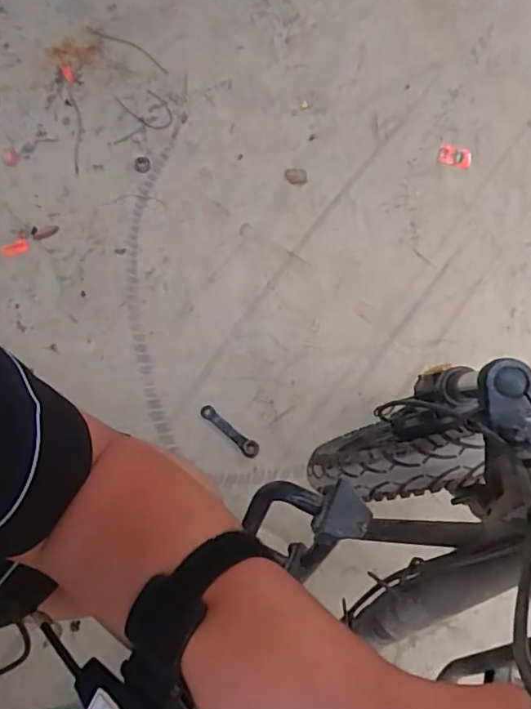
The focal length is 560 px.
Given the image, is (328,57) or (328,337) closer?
(328,337)

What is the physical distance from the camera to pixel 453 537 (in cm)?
41.8

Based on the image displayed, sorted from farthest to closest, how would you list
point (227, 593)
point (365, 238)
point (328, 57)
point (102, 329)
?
point (328, 57), point (365, 238), point (102, 329), point (227, 593)

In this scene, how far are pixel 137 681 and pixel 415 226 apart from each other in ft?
3.363

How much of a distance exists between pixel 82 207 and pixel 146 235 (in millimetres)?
136

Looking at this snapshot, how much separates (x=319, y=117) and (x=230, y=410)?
0.664 meters

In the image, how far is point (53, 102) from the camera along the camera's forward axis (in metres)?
1.135

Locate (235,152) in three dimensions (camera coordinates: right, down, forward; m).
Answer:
(-0.062, -0.417, 1.151)

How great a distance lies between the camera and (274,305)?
1.046 metres

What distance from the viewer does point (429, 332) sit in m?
1.058

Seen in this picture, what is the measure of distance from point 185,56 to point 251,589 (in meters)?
1.189

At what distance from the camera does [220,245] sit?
106.1 cm

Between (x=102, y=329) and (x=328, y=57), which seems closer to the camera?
(x=102, y=329)

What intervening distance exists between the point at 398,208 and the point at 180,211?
1.447 ft

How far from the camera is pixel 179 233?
107.2cm

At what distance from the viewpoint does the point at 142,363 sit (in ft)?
3.283

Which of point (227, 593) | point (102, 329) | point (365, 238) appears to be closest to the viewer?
point (227, 593)

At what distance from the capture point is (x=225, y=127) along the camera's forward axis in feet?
3.832

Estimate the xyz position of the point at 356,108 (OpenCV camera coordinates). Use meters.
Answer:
(0.207, -0.561, 1.277)

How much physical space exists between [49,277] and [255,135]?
20.33 inches

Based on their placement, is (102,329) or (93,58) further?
(93,58)

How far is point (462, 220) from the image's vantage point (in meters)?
1.143

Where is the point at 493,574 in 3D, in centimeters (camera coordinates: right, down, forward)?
(17.3, 16.7, 42.9)
